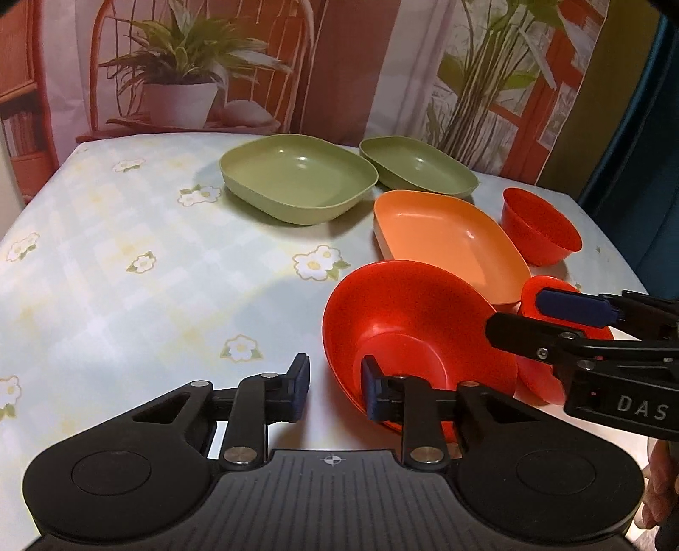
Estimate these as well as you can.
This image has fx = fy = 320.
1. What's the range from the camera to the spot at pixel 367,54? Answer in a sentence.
The depth is 399 mm.
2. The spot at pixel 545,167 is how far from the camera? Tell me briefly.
Estimated at 534 mm.
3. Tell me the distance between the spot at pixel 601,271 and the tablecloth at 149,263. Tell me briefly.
Roughly 576 mm in a straight line.
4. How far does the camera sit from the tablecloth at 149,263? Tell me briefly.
224 mm, roughly.
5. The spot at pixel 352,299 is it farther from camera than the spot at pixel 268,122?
no
